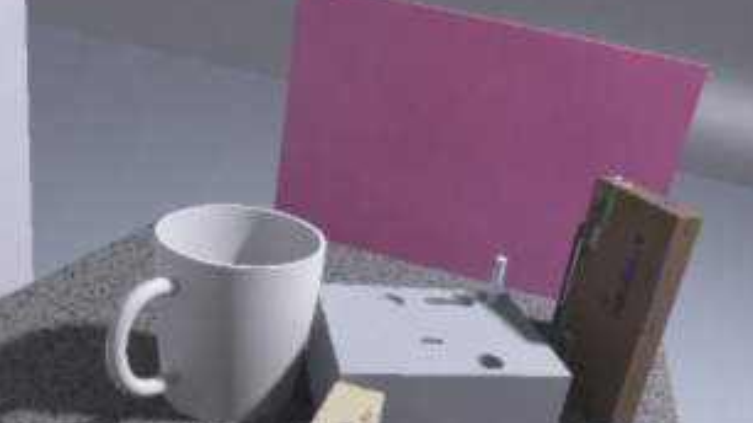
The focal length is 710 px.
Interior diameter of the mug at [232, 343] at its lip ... 4 inches
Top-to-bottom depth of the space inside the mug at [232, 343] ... 4 inches
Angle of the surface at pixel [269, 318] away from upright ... 3 degrees
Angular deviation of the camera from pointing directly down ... 71 degrees
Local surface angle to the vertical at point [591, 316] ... 0 degrees
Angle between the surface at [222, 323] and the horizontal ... 87 degrees
